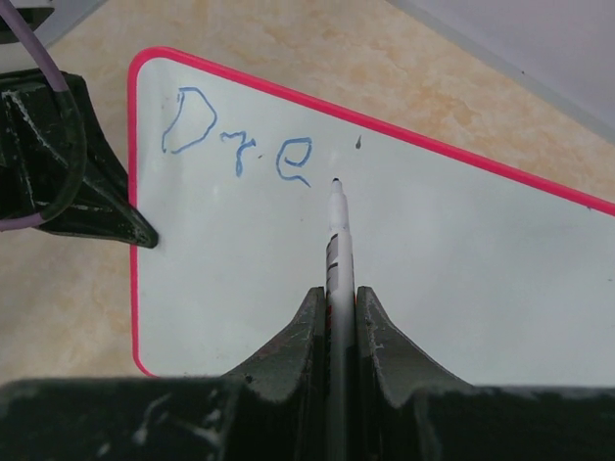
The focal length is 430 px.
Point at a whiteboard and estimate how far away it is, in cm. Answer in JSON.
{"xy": [547, 289], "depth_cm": 26.1}
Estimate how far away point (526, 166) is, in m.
0.496
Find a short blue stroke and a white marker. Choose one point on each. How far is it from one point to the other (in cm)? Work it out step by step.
Short blue stroke: pixel (193, 92), depth ~ 24.8 cm
White marker: pixel (340, 240), depth ~ 15.7 cm
Gap in the image plane ~ 12.5 cm
Depth gap = 24.8 - 15.7 = 9.1 cm
Total distance = sqrt(gap in the image plane**2 + depth gap**2) = sqrt(12.5**2 + 9.1**2) = 15.5 cm
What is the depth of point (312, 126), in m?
0.244
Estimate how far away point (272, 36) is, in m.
0.542
